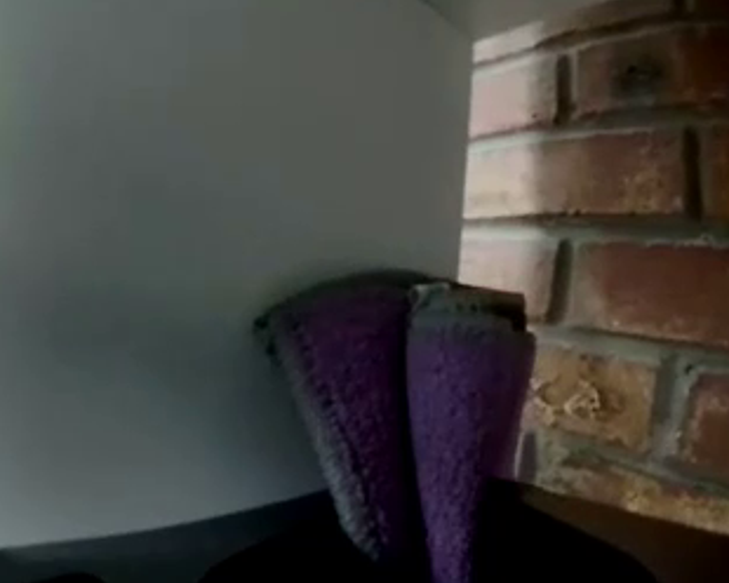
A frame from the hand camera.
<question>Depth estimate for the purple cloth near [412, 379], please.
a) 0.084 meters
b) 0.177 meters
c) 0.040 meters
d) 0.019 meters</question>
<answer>a</answer>
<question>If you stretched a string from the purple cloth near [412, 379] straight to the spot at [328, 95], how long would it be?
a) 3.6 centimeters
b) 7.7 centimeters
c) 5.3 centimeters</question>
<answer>b</answer>
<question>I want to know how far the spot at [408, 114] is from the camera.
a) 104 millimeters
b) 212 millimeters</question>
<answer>a</answer>
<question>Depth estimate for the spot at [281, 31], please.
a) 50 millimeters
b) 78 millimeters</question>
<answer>b</answer>
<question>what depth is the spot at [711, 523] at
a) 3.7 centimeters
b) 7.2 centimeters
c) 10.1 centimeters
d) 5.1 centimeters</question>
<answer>c</answer>
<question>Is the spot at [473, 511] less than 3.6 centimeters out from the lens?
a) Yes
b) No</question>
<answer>b</answer>
